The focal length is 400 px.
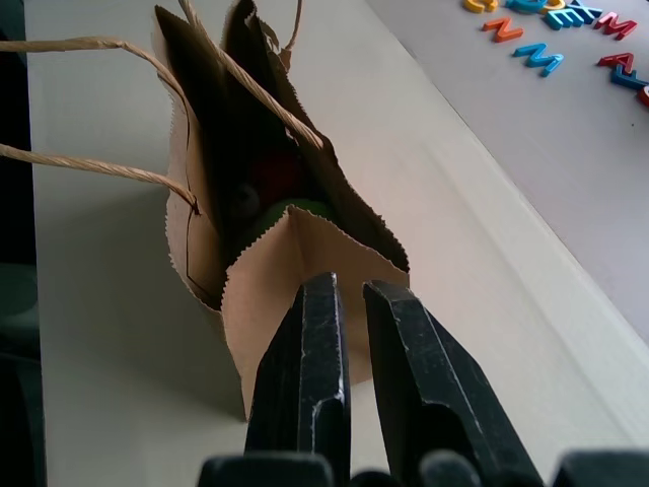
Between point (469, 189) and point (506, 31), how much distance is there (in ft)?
0.695

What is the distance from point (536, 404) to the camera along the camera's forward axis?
221 mm

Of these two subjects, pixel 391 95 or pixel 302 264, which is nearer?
pixel 302 264

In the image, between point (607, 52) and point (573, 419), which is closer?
point (573, 419)

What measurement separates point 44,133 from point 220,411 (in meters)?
0.254

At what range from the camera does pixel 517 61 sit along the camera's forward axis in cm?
38.0

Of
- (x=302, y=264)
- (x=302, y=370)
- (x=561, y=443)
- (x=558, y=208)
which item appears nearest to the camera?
(x=302, y=370)

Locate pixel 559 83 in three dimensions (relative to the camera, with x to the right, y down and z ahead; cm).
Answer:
(22.1, -14.7, 36.4)

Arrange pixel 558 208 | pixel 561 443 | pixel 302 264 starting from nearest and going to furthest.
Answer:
pixel 302 264 → pixel 561 443 → pixel 558 208

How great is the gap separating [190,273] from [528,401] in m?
0.199

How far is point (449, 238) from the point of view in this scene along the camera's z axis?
277mm

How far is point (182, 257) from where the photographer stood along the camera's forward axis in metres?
0.127

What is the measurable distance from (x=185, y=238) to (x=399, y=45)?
1.163 feet

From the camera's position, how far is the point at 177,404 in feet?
0.676

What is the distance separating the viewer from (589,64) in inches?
15.07

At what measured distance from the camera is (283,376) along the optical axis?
62mm

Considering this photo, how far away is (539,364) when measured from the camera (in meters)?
0.233

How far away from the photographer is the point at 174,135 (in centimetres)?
12.9

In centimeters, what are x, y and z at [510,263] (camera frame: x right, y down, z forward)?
(12.9, 1.4, 26.8)

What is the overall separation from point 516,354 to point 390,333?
200 mm

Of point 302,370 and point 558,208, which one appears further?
point 558,208

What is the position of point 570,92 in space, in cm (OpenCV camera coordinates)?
(22.7, -13.6, 35.8)
